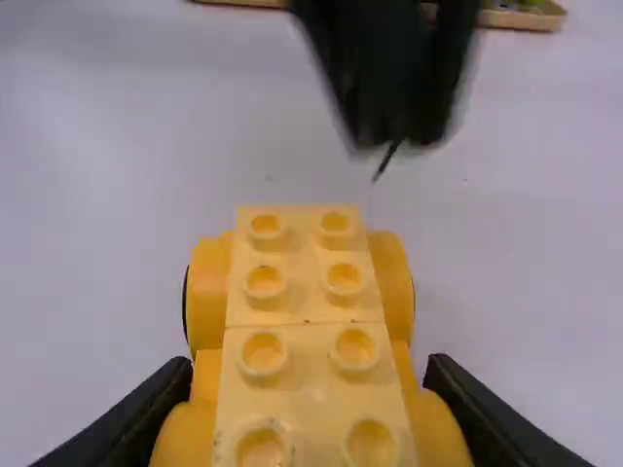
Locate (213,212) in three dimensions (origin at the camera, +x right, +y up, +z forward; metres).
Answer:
(-0.041, 0.011, 0.159)

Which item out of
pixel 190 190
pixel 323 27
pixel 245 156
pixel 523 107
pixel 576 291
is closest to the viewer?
pixel 323 27

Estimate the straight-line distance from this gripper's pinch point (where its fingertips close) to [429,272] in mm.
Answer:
70

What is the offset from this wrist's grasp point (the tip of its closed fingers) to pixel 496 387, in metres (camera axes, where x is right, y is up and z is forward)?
(0.055, -0.011, 0.020)

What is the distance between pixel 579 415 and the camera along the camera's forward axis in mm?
111

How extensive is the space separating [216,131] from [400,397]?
6.85 inches

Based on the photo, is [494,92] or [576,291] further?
[494,92]

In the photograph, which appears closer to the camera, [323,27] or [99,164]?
[323,27]

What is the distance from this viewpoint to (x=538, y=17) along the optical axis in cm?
35.5

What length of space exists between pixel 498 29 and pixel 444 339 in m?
0.361

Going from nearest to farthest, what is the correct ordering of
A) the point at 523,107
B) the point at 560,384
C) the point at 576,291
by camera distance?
the point at 560,384, the point at 576,291, the point at 523,107

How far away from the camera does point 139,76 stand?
23.9cm

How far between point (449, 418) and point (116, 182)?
159mm

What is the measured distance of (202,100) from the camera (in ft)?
0.735

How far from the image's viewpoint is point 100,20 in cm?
29.9

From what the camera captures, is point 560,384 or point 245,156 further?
point 245,156

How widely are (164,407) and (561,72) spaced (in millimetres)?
358

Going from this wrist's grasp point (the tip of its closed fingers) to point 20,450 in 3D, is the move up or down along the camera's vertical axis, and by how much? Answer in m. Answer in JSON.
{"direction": "down", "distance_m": 0.018}

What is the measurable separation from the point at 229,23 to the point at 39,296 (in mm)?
277

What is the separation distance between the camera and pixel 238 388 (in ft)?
0.209

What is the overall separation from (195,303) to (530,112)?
0.823 feet

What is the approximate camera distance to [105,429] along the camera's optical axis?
0.060 meters

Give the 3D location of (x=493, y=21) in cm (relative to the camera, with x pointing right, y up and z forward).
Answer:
(16.9, 20.3, 35.5)

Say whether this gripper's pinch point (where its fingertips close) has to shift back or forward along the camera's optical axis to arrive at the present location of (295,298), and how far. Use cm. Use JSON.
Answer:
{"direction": "back", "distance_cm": 1.9}

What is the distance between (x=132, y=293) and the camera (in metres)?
0.129

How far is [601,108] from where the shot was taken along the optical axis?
259 mm

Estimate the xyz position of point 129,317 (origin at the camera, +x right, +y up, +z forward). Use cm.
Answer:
(-5.9, -2.6, 12.2)
